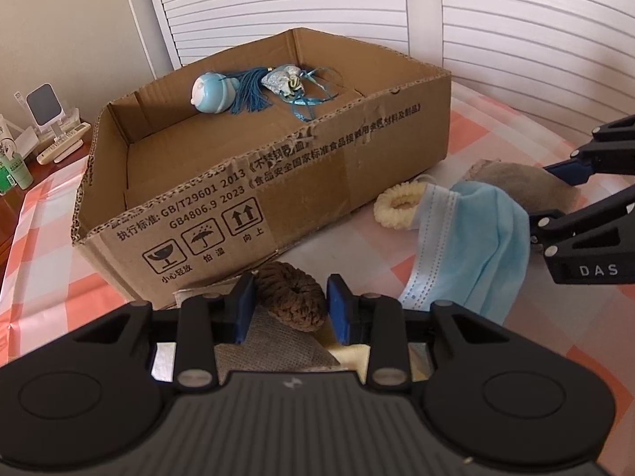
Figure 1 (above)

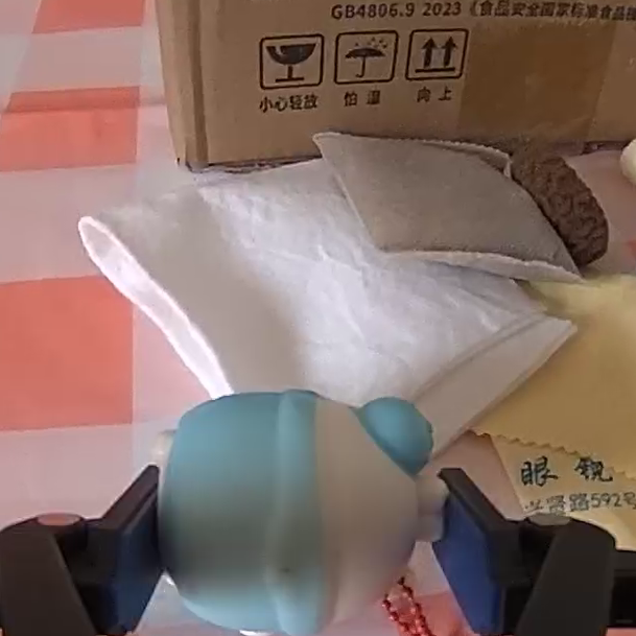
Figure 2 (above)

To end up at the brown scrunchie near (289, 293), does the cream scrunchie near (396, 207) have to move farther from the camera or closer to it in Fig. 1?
Closer.
